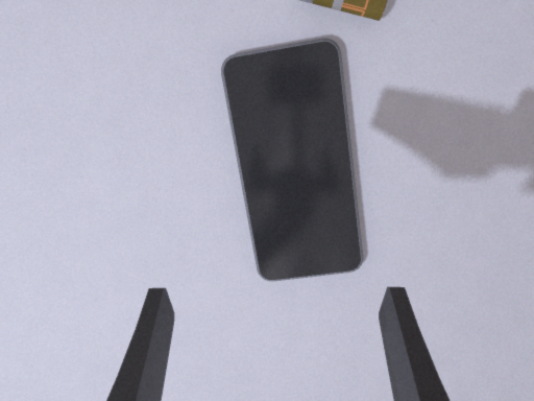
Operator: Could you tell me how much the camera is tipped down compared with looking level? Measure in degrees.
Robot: 74
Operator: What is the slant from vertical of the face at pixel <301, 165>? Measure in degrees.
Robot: 90
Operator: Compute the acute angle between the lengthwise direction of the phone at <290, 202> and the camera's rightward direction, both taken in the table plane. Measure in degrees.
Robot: 81
